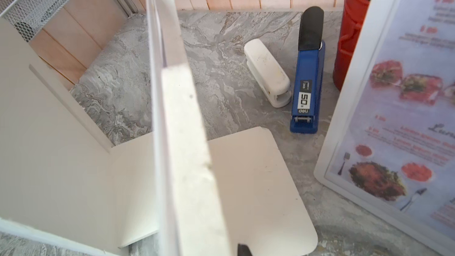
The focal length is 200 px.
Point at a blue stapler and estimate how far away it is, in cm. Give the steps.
Position in the image: (312, 47)
Edge pixels: (303, 133), (315, 6)
Span in pixels = √((315 − 303)² + (133 − 6)²) = 128 px
Real span ≈ 15.6 cm
Depth = focal length × real span / span in pixels = 200 × 15.6 / 128 = 24.4 cm
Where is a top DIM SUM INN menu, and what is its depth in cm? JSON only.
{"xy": [433, 145], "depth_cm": 13.3}
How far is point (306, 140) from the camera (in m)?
0.258
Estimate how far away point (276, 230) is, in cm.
22.3
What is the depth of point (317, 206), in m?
0.223
